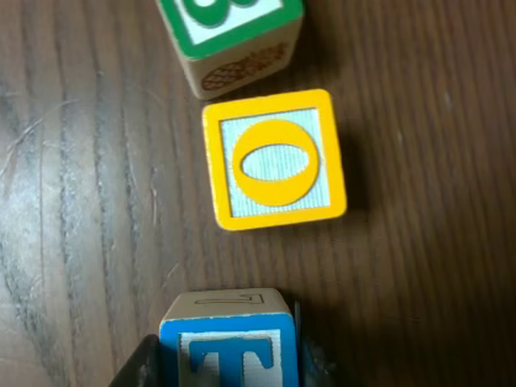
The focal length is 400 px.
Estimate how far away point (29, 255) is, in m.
0.12
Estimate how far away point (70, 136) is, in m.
0.12
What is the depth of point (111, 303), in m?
0.12
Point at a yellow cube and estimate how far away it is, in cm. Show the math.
Pixel: (274, 156)
Endpoints: (208, 170), (338, 151)
Apparent size = sqrt((338 - 208)^2 + (170 - 151)^2) = 131 px
Physical size ≈ 2.9 cm
Distance from the camera = focal length * physical size / apparent size = 400 * 2.9 / 131 = 8.9 cm
